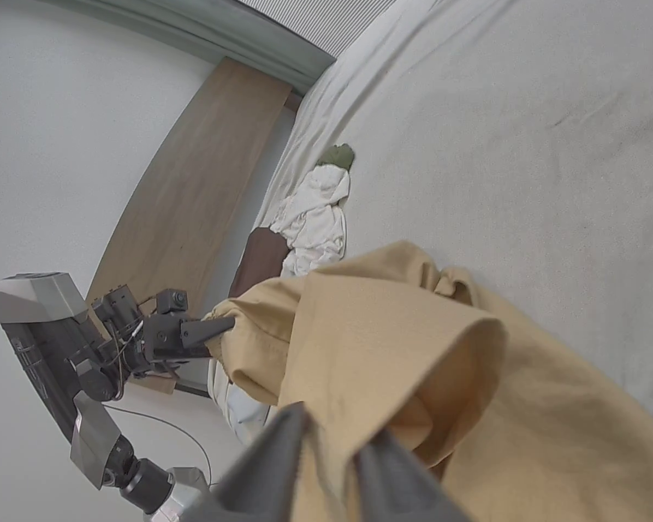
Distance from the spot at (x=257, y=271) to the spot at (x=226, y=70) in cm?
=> 114.3
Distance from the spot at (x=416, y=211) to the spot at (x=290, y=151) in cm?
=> 81.4
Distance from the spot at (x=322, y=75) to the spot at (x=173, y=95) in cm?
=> 71.2
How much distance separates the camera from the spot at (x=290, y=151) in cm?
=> 102.3
